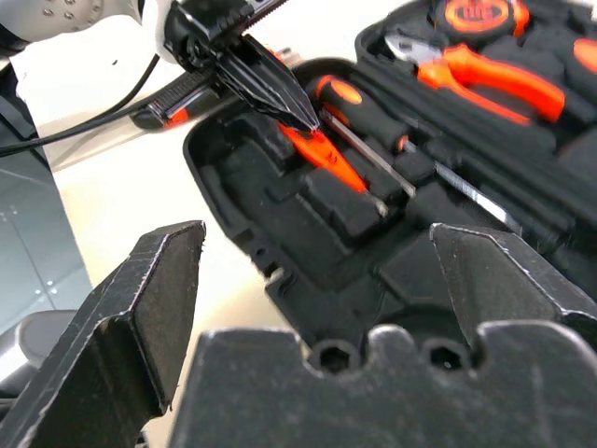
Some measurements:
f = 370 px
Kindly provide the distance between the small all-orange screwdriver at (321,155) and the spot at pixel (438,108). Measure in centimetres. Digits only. 7.6
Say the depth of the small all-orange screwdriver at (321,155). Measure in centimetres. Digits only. 22.9
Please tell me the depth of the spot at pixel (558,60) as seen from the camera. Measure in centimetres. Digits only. 23.1
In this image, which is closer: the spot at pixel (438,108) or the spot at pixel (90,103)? spot at pixel (438,108)
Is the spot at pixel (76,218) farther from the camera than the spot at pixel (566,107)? yes
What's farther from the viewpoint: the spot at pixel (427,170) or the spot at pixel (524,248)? spot at pixel (427,170)
